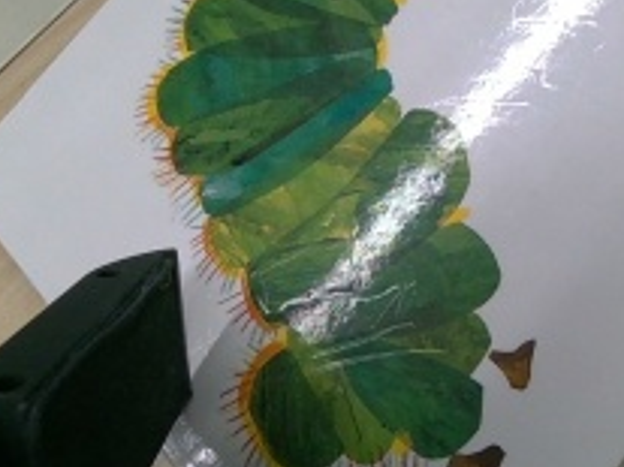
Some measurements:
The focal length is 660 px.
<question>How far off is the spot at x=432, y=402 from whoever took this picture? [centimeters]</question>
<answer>8.2</answer>
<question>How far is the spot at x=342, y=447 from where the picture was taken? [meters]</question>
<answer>0.085</answer>
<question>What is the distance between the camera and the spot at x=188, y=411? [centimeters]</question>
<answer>9.7</answer>
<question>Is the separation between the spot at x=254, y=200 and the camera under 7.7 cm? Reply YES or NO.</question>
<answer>NO</answer>
